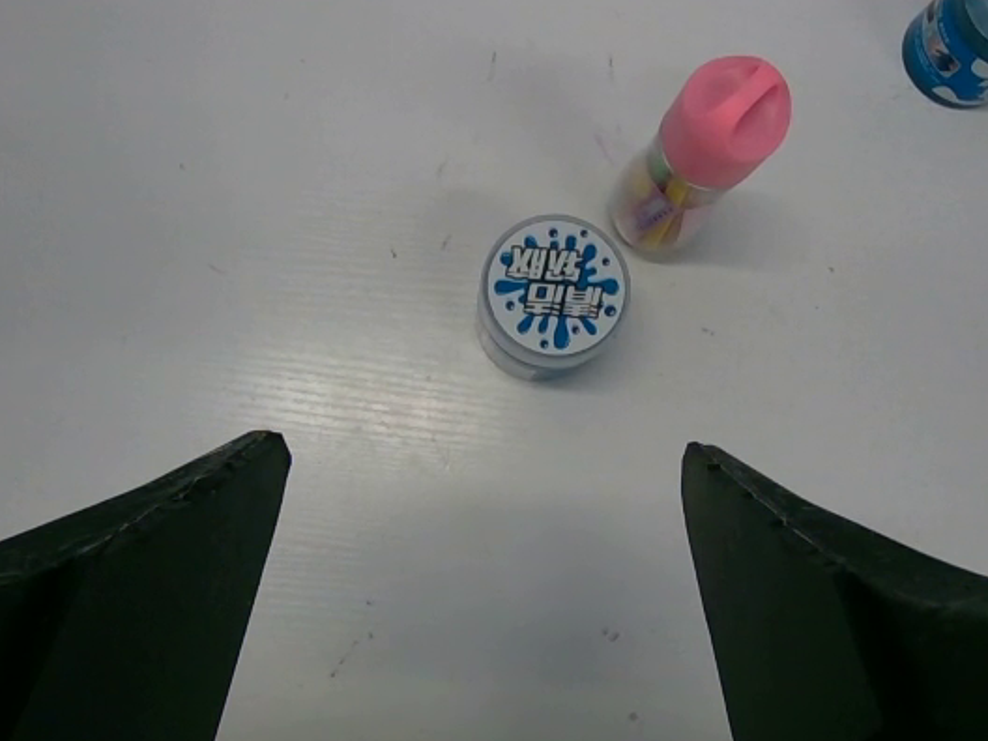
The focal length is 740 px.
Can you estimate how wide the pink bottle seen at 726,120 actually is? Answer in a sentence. Measured across, the pink bottle seen at 726,120 comes to 3.7 cm.
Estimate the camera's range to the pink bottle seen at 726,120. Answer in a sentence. Measured from the camera, the pink bottle seen at 726,120 is 25.8 cm away.
